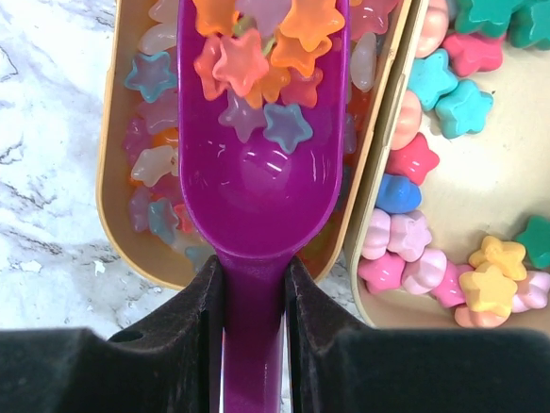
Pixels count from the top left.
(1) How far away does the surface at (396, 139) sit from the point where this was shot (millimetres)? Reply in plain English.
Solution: The distance from the camera to the surface at (396, 139) is 154 mm.
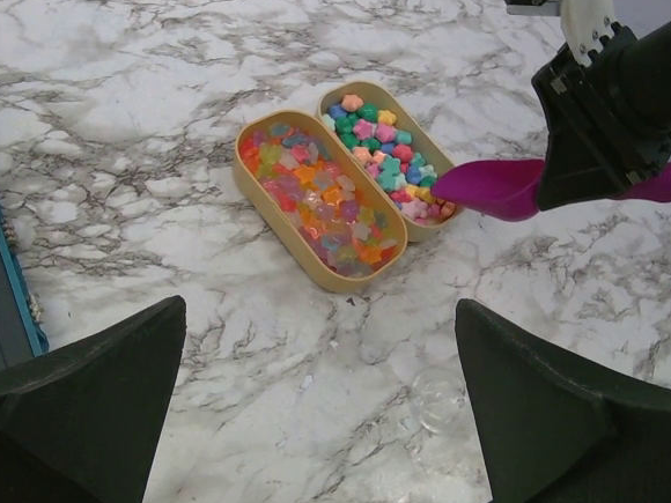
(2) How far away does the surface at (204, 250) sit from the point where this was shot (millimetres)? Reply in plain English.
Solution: The distance from the camera to the surface at (204, 250) is 415 mm.
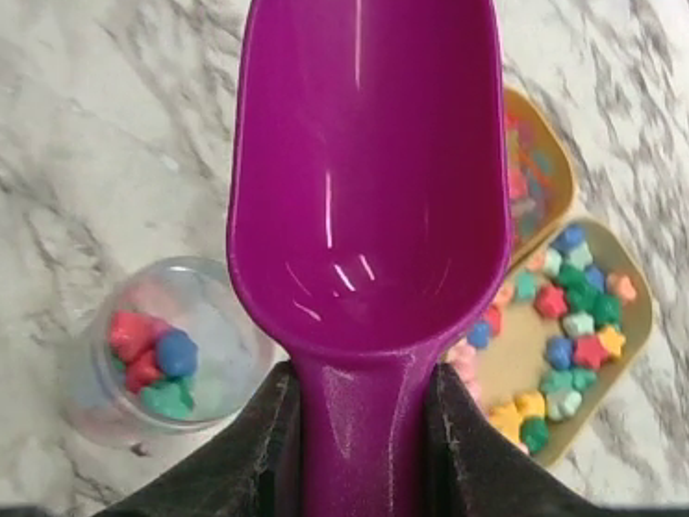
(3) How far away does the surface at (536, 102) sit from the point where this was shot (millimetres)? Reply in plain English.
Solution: The distance from the camera to the surface at (536, 102) is 555 mm.
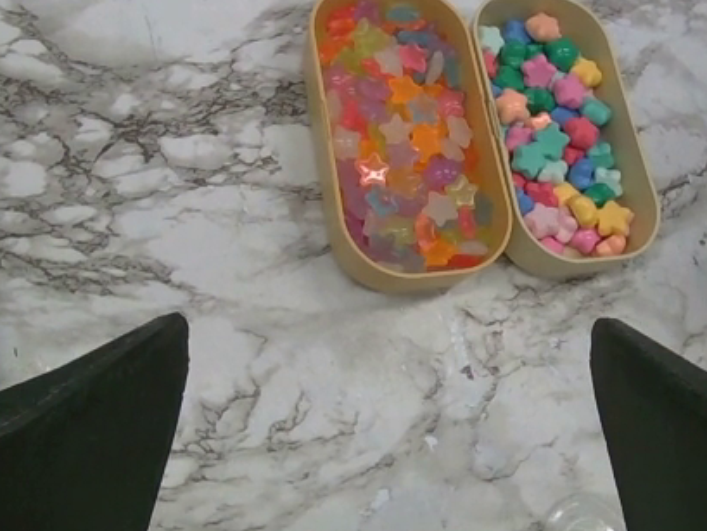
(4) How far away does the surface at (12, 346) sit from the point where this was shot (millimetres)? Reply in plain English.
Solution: The distance from the camera to the surface at (12, 346) is 352 mm.
